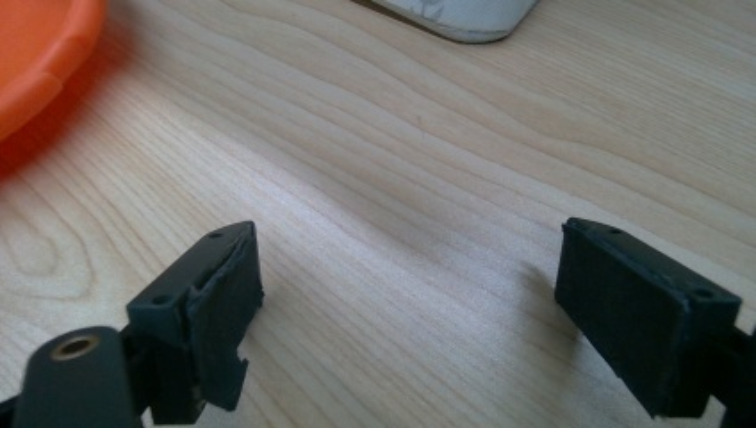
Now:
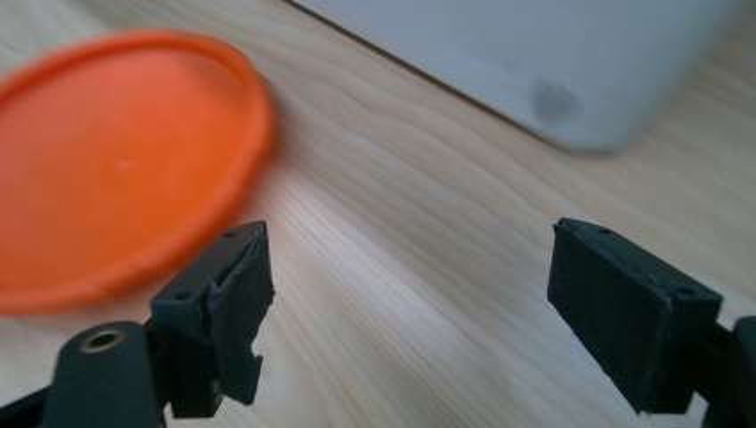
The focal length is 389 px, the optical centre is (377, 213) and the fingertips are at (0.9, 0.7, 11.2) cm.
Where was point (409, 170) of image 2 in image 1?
[282, 67]
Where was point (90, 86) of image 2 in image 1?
out of view
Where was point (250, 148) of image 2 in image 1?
[72, 34]
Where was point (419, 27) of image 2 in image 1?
out of view
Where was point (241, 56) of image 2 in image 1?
out of view
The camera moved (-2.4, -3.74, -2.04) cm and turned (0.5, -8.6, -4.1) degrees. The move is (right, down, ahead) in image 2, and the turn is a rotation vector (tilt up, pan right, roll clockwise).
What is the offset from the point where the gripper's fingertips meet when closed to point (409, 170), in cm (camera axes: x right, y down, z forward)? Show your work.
Same point in image 1: (282, 67)
Lens distortion: small
Corrected for the turn = (282, 67) rotated by (-0.5, 8.6, 4.1) degrees = (352, 70)
Shift in y = 70 − 170 = -100 px
Pixels from centre = 70 − 213 = -143 px
Depth = (focal length × move down − pixels from centre × move ahead) / shift = (389 × (-3.74) − (-143) × (-2.04)) / (-100) = (-1454.86 − 291.72) / (-100) = -1746.58 / (-100) = 17.5 cm
Right of the camera = (x − centre x) × depth / focal length = (409 − 377) × 17.5 / 389 = 1.4 cm
Down from the camera = (y − centre y) × depth / focal length = (170 − 213) × 17.5 / 389 = -1.9 cm
Offset = (right, down, depth) − fingertips = (1.4, -1.9, 17.5) − (0.9, 0.7, 11.2) = (0.5, -2.6, 6.3) cm
Would the fingertips close on that exact spot? no
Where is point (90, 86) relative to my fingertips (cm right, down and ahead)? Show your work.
Same point in image 1: out of view, so can't triangulate
Depth ≈ 20.1 cm
Right of the camera ≈ -15.0 cm
Down from the camera ≈ -6.7 cm
Offset = (right, down, depth) − fingertips = (-15.0, -6.7, 20.1) − (0.9, 0.7, 11.2) = (-15.9, -7.4, 8.9) cm
Would the fingertips close on that exact spot? no
